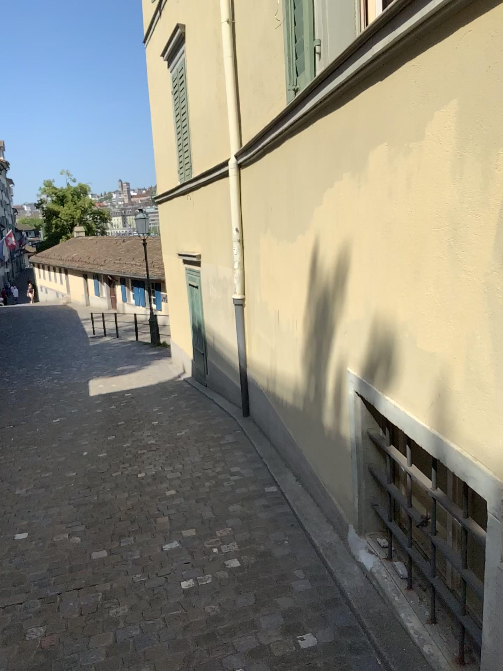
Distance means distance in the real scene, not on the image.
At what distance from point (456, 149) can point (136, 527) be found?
301 cm

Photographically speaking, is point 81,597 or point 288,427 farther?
point 288,427

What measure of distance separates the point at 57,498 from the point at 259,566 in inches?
83.6

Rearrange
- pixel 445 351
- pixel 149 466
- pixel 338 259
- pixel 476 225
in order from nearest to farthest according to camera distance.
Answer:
1. pixel 476 225
2. pixel 445 351
3. pixel 338 259
4. pixel 149 466

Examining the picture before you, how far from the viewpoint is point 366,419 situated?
2664mm

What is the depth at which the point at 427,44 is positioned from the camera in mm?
1815

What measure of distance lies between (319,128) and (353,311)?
43.3 inches

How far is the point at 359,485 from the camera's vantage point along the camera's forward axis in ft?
9.33

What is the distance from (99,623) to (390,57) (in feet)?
8.86

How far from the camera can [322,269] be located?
10.2 feet

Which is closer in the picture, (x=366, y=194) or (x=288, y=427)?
(x=366, y=194)

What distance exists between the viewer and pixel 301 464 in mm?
4133

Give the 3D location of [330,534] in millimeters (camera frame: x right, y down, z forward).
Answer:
(428, 1109, 3100)

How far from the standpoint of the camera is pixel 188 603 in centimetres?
267

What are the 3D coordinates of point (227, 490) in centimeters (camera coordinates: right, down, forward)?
(-18, 115, 413)

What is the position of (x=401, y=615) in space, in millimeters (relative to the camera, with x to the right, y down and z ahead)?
(597, 1137, 2264)

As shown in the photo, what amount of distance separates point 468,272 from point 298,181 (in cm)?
212

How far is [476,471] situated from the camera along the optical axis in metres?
1.61

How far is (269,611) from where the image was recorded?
2.52 metres

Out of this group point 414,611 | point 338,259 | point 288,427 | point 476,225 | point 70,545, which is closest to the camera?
point 476,225

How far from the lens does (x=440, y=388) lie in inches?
71.9

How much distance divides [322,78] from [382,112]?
0.80 meters

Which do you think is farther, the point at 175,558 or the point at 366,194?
the point at 175,558
